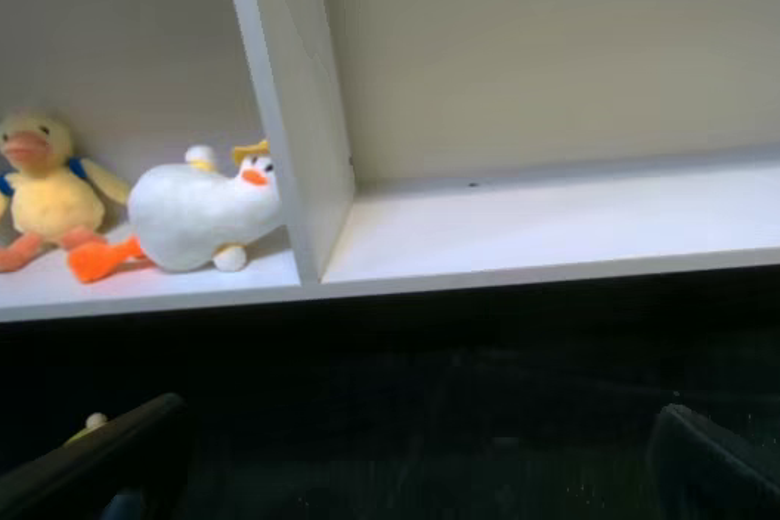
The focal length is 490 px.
1. If a scanner bar swept this photo starting at its right side, which would it pass over later, the yellow plush duck seen at (42, 180) or the white plush duck seen at (195, 210)?
The yellow plush duck.
2. Reading the image from left to right, which do you come to first, the yellow plush duck seen at (42, 180) or the white plush duck seen at (195, 210)?
The yellow plush duck.
